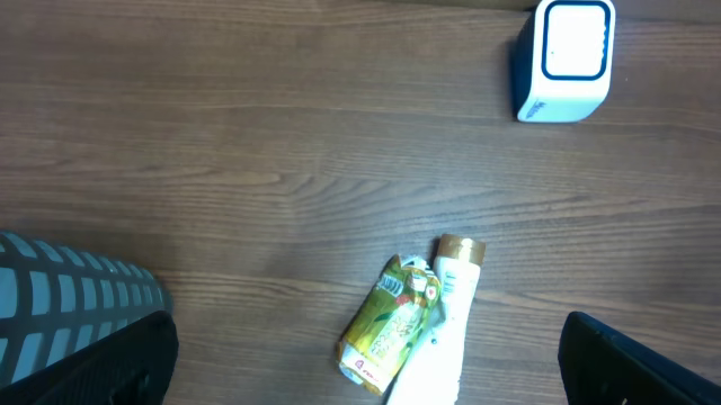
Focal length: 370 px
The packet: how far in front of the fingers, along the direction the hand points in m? 0.202
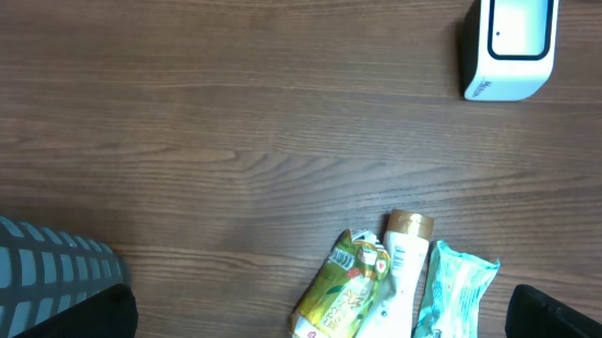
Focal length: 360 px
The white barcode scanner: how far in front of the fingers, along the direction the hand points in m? 0.366
